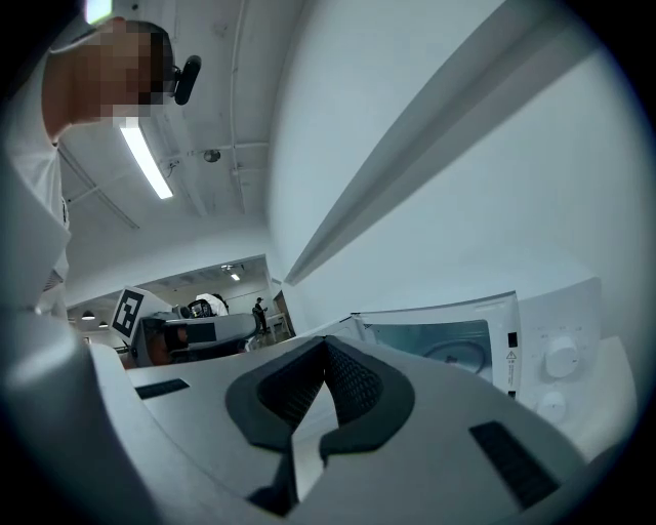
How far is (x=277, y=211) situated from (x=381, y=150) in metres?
1.721

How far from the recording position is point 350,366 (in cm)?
7.6

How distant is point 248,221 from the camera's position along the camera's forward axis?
9.837ft

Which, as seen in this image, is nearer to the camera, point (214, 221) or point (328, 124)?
point (328, 124)

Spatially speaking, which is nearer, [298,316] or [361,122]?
[361,122]

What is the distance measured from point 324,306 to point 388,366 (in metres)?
1.634

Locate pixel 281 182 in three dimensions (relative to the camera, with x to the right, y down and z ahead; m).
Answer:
(-0.491, -0.846, 1.518)

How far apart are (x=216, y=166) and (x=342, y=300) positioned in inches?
100.91

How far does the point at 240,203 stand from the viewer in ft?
8.956

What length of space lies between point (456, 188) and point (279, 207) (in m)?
1.788

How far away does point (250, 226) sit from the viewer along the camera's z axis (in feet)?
9.832

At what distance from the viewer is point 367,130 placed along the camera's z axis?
450 mm

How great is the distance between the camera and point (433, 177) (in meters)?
0.441

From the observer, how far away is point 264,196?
263.5 cm

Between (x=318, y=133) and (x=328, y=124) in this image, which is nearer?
(x=328, y=124)

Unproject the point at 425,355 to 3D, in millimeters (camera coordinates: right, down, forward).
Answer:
(290, 278, 370)

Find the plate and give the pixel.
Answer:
[466,355]

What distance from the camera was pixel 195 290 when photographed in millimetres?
3493
